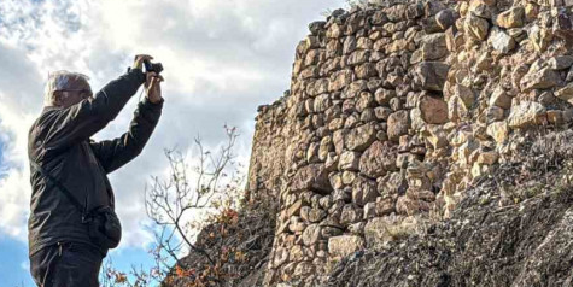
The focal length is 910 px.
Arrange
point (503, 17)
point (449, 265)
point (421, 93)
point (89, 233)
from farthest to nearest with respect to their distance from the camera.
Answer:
point (421, 93) > point (503, 17) > point (449, 265) > point (89, 233)

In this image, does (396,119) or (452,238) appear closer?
(452,238)

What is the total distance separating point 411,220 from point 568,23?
2.07 metres

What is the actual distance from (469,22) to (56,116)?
403 centimetres

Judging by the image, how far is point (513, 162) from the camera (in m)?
5.93

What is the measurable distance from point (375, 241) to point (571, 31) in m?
2.11

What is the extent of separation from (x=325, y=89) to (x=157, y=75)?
535cm

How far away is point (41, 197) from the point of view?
167 inches

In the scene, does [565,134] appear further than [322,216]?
No

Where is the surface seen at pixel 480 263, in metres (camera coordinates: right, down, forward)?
(1.03, 0.64, 4.80)

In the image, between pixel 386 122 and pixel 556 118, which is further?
pixel 386 122

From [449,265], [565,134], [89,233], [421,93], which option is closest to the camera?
[89,233]

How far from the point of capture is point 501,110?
22.4 ft

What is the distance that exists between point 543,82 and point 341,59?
3.55 metres

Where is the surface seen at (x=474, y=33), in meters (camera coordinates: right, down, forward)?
(1.50, -0.88, 7.31)

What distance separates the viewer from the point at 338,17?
1003 centimetres

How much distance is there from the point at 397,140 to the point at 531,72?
2.28 m

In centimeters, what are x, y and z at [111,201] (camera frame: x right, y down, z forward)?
(-85, 29, 446)

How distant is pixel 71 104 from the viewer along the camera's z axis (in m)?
4.59

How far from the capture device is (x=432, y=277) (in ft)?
16.1

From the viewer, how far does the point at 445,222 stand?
557 cm

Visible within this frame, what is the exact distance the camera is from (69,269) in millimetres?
4017

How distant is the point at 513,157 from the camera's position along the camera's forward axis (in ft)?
20.3
